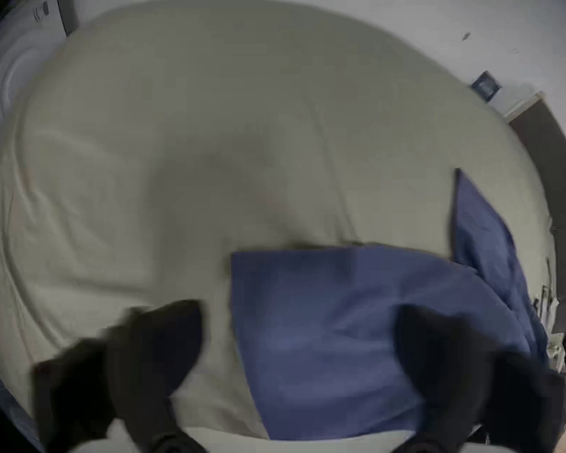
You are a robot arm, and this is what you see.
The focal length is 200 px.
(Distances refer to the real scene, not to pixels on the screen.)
Operator: Measure the straight-line distance from the spot at (203, 81) to the spot at (447, 203).
Robot: about 322 mm
Operator: What's the depth to the spot at (423, 182)?
Robot: about 194 mm
Operator: Say whether the spot at (447, 203) is located less than 400 mm from the camera that shot this. (Y/N)
Robot: Y
Operator: Is the spot at (203, 81) more remote from the camera than the spot at (171, 299)? (Y/N)
Robot: Y
